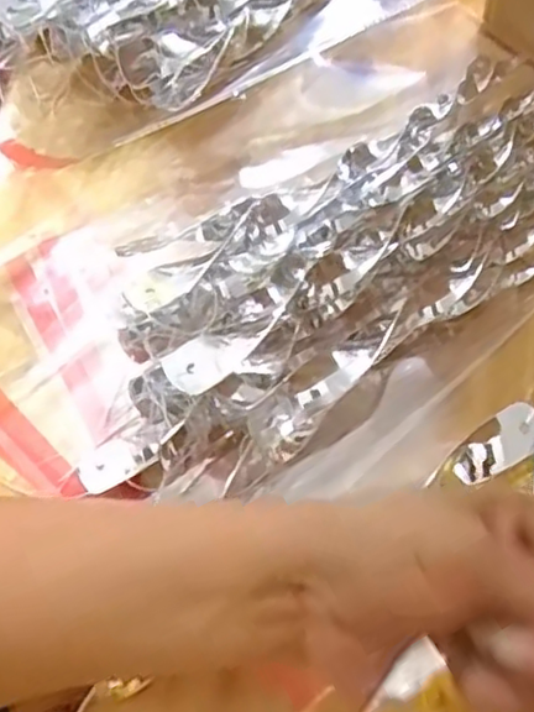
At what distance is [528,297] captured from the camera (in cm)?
39.2

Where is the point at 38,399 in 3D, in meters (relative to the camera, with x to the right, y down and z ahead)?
(-0.111, 0.021, 0.382)

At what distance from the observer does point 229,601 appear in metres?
0.245

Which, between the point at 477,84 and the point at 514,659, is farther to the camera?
the point at 477,84

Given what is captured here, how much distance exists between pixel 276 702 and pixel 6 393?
19.4 cm

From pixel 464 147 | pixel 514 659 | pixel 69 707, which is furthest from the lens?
pixel 464 147

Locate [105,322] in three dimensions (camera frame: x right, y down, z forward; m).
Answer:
(-0.083, -0.018, 0.403)

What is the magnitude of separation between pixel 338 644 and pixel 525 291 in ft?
0.785

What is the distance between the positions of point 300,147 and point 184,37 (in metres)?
0.091

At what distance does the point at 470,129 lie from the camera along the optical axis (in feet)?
1.412

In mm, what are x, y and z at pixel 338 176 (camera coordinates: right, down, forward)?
(37, -92, 390)

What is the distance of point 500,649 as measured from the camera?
19.8 centimetres

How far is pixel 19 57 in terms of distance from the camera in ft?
1.605

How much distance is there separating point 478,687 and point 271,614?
66 mm

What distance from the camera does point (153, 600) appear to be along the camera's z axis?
0.252 meters

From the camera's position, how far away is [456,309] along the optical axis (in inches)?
15.22

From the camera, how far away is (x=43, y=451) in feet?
1.228

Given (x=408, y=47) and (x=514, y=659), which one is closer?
(x=514, y=659)

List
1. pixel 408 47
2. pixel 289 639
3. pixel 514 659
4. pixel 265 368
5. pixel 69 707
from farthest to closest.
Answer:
pixel 408 47
pixel 265 368
pixel 69 707
pixel 289 639
pixel 514 659

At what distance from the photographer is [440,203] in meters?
0.385

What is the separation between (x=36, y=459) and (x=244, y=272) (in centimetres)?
13.4

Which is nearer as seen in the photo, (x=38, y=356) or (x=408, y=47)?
(x=38, y=356)

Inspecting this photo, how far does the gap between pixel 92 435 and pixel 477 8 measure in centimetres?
37.5
